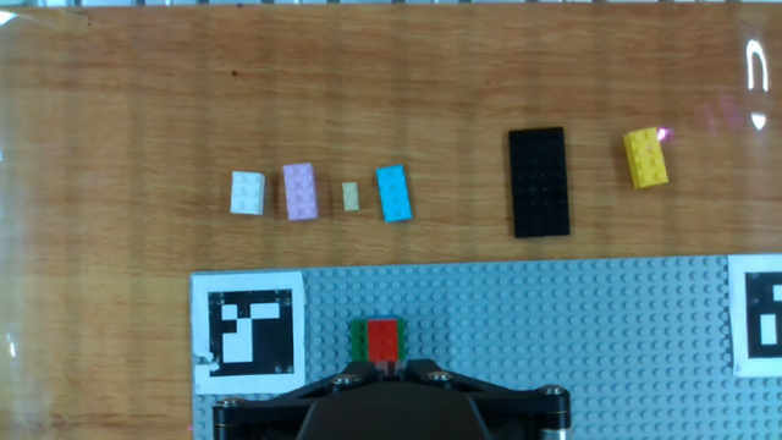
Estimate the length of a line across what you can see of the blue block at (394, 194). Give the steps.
Real span ~ 3.3 cm
Edges: (389, 166), (399, 220)
Apparent span = sqrt((399 - 389)**2 + (220 - 166)**2) = 55 px
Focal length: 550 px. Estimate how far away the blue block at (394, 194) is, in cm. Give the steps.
Distance = focal length * real span / apparent span = 550 * 3.3 / 55 = 33.0 cm
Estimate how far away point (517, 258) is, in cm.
33.1
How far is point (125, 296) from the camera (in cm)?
33.6
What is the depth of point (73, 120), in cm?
33.9
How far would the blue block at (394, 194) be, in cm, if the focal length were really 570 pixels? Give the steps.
Distance = focal length * real span / apparent span = 570 * 3.3 / 55 = 34.2 cm
